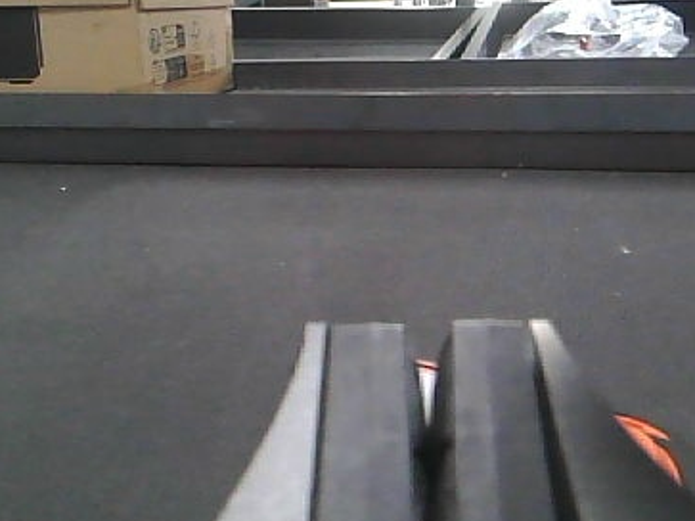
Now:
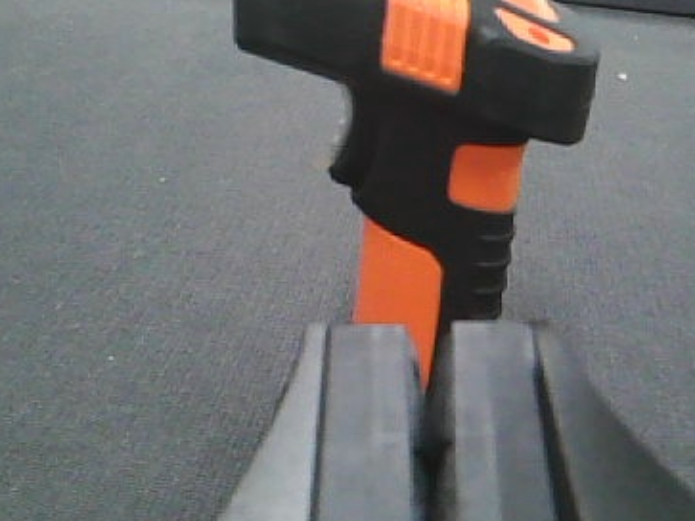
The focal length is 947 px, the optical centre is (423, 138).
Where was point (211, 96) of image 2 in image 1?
hidden
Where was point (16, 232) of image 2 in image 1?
out of view
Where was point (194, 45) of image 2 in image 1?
[316, 287]
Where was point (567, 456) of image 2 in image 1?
on the gripper
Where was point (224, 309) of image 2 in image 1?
out of view
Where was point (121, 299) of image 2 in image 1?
out of view
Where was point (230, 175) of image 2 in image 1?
hidden
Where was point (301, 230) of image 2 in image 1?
out of view
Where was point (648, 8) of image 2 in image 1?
out of view
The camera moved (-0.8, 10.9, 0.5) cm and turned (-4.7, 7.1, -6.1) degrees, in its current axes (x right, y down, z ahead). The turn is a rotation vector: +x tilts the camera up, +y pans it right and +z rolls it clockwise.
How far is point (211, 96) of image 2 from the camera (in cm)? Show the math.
Match in image 1: hidden, so can't triangulate
Depth by eye ≈ 60.8 cm
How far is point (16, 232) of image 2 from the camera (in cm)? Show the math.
Match in image 1: out of view, so can't triangulate
Depth by eye ≈ 43.1 cm
